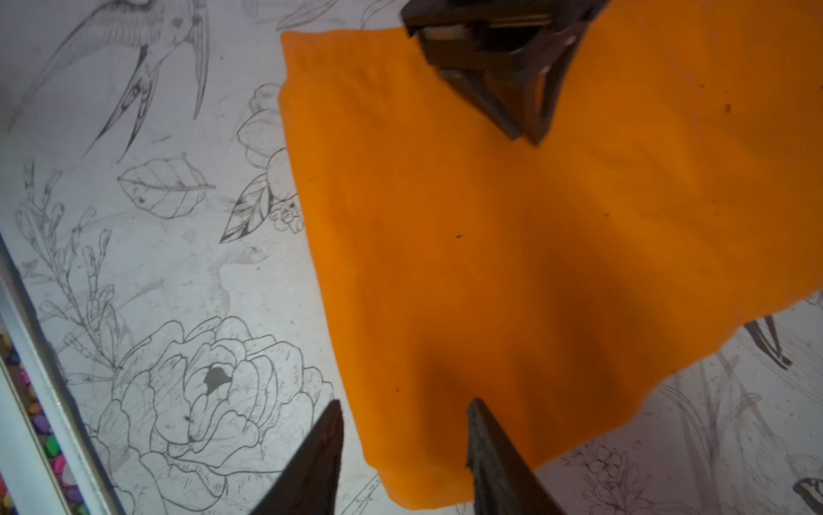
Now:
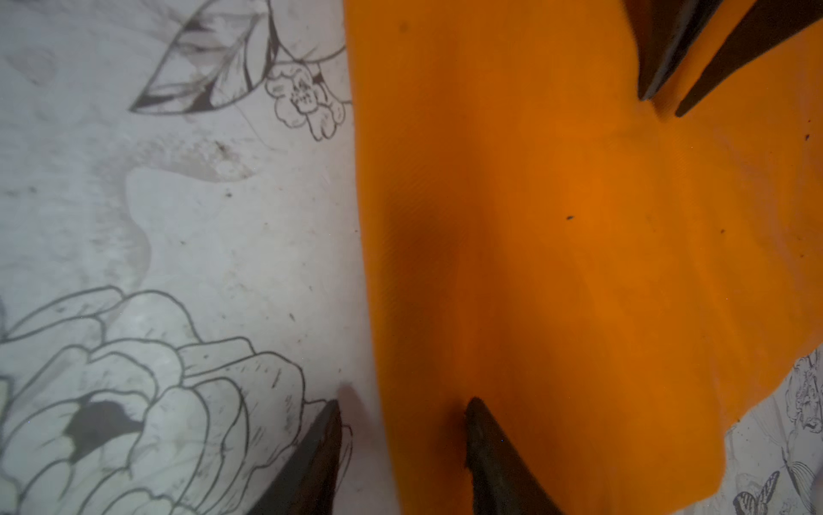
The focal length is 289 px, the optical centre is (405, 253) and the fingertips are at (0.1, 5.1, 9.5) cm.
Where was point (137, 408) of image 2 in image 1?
[229, 371]
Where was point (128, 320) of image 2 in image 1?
[223, 330]
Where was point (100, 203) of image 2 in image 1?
[211, 282]
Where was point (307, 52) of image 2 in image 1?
[285, 195]
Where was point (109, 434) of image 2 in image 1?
[219, 383]
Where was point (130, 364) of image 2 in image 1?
[225, 350]
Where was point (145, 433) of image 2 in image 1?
[232, 382]
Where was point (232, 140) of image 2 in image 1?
[257, 244]
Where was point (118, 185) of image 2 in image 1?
[217, 274]
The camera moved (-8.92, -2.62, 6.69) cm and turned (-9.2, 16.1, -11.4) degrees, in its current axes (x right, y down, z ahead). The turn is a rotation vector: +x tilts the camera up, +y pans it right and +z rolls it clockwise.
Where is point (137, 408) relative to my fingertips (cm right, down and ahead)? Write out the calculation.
Same point in image 1: (229, 371)
Lens distortion: small
Corrected for the turn = (229, 371) rotated by (9.2, -16.1, 11.4) degrees = (82, 290)
Shift in y = 290 - 408 = -118 px
Pixels from centre = 290 - 253 = 37 px
Depth = (focal length · move down - pixels from centre · move ahead) / shift = (289 · (-2.62) - 37 · 6.69) / (-118) = (-757.18 - 247.53) / (-118) = -1004.71 / (-118) = 8.5 cm
Right of the camera ≈ -7.9 cm
Down from the camera ≈ 4.3 cm
Offset = (right, down, depth) - fingertips = (-7.9, 4.3, 8.5) - (0.1, 5.1, 9.5) = (-8.0, -0.8, -1.0) cm
Would the fingertips close on that exact spot? no
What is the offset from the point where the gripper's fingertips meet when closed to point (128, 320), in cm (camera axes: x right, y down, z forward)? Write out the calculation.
Same point in image 1: (223, 330)
Lens distortion: small, but non-square pixels can throw off triangulation
Depth by eye ≈ 7.9 cm
Right of the camera = (x - centre x) · depth / focal length = (128 - 405) · 7.9 / 289 = -7.6 cm
Down from the camera = (y - centre y) · depth / focal length = (320 - 253) · 7.9 / 289 = 1.8 cm
Offset = (right, down, depth) - fingertips = (-7.6, 1.8, 7.9) - (0.1, 5.1, 9.5) = (-7.7, -3.3, -1.6) cm
Would the fingertips close on that exact spot? no
